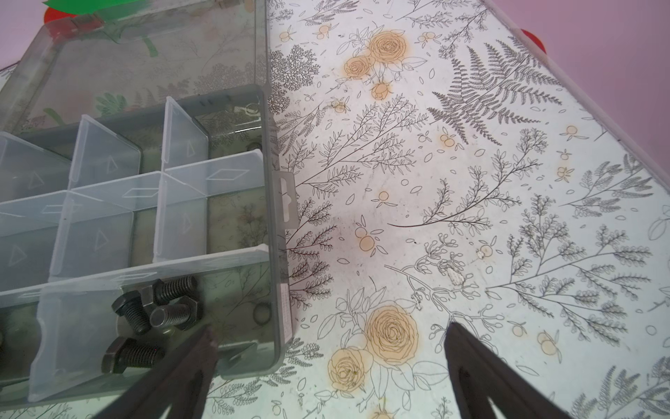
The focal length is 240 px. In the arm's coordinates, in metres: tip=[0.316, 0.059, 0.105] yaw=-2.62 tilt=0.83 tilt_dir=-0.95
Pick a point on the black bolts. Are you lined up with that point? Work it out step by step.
Black bolts: pixel (156, 319)
Going straight down, the gripper lands at: (345, 321)
Gap right in the image: about -0.128 m
Gap up in the image: about 0.002 m
Image right, in the arm's axes = (cos(yaw), sin(yaw)) = (cos(-2.62), sin(-2.62)) = (-0.867, -0.498)
Image up, in the arm's axes = (-sin(yaw), cos(yaw)) = (0.498, -0.867)
Move = gap right * image right + gap up * image up = -0.128 * (-0.867, -0.498) + 0.002 * (0.498, -0.867) = (0.112, 0.062) m
New position = tip + move = (0.316, 0.059) + (0.112, 0.062) = (0.428, 0.121) m
Distance to move = sqrt(0.112^2 + 0.062^2) = 0.128 m
Lined up (within 0.02 m)? 0.128 >= 0.02, so no
